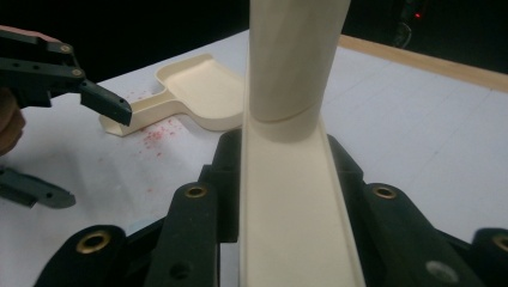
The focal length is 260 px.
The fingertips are 91mm off the tabletop.
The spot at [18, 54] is 110mm above the tabletop.
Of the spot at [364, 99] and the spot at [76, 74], the spot at [76, 74] is higher.
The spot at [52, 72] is 100mm above the tabletop.
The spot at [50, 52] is 107mm above the tabletop.
